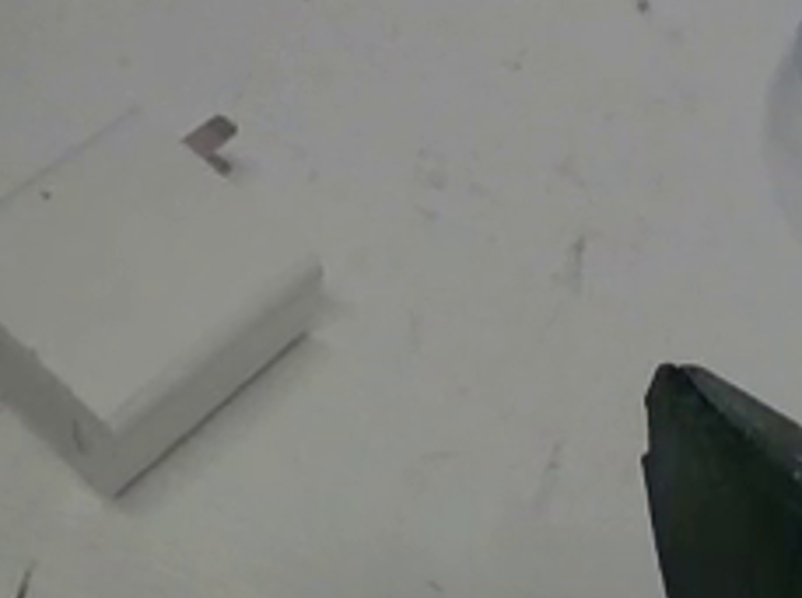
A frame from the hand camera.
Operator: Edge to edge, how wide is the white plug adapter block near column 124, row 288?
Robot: 6 centimeters
